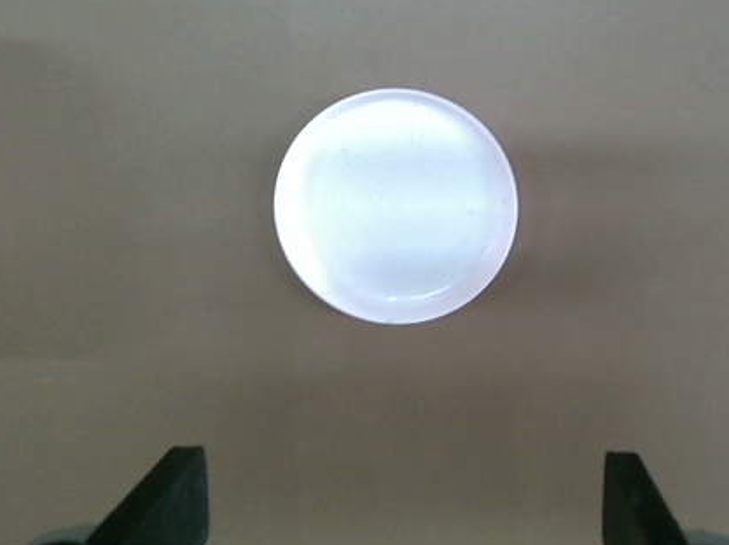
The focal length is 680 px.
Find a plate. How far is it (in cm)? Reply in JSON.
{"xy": [395, 196], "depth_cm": 53.1}
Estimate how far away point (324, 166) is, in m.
0.52
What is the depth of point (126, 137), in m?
0.52
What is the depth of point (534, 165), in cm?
52.7
